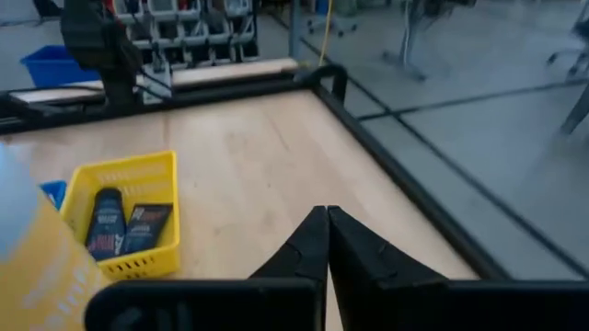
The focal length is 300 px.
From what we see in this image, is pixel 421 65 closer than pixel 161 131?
No

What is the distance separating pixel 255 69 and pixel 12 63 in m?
2.967

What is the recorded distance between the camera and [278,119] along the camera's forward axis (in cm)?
54.2

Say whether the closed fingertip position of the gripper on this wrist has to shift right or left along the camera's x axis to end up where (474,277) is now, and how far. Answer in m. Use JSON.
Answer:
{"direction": "right", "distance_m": 0.176}

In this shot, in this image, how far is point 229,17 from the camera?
1922 millimetres

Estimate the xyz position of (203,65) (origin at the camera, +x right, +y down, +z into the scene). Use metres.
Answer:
(-0.622, -0.687, 2.010)

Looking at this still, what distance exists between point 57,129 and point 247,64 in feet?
1.343

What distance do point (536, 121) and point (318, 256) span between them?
2768mm

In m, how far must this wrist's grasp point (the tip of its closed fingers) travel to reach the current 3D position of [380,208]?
0.292

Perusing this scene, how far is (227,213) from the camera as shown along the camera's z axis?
0.370 metres

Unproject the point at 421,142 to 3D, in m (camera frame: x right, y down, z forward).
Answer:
(0.819, -0.166, 1.951)

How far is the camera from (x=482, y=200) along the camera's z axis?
156.4 centimetres

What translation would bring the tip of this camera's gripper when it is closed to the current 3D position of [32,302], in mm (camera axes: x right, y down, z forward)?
(-123, 39, 17)

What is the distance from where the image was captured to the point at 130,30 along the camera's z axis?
1802 millimetres

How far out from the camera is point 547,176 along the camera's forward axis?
171.8 cm

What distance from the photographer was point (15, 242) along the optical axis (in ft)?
0.386

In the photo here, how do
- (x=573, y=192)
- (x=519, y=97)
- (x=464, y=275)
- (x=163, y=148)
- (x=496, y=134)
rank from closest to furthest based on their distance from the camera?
(x=464, y=275) → (x=163, y=148) → (x=573, y=192) → (x=496, y=134) → (x=519, y=97)

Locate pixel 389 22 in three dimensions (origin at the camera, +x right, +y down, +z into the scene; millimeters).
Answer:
(1262, -1950, 3991)

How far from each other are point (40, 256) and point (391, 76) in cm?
291.3

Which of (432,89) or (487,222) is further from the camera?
(432,89)

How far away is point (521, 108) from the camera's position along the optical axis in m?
2.321

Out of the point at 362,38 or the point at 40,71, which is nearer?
the point at 40,71

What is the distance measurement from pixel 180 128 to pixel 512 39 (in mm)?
4304

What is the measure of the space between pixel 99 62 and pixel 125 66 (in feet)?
0.119

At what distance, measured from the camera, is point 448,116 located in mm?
2221

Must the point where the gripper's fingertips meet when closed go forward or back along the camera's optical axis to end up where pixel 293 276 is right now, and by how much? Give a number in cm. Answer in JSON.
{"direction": "back", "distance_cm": 5.1}

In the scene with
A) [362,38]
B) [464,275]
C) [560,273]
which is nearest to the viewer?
[464,275]
